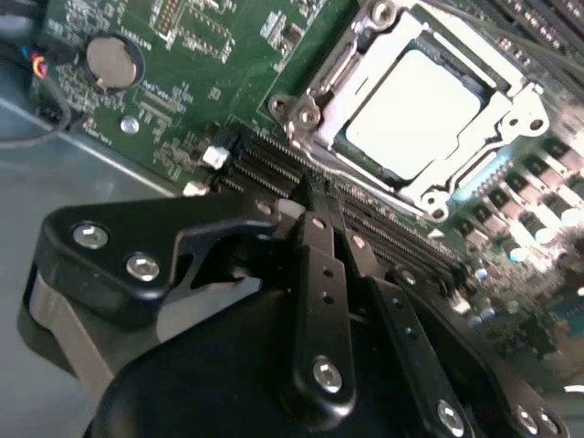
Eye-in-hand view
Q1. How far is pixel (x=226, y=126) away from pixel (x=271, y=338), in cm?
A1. I get 11.3 cm.

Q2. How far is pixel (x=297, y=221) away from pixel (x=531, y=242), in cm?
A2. I get 13.7 cm.

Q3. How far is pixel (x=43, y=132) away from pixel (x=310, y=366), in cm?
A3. I get 16.0 cm.

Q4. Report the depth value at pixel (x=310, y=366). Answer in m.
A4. About 0.062 m.

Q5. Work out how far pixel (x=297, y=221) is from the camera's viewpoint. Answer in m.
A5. 0.121 m.

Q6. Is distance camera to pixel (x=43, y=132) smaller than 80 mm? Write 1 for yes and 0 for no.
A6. 0

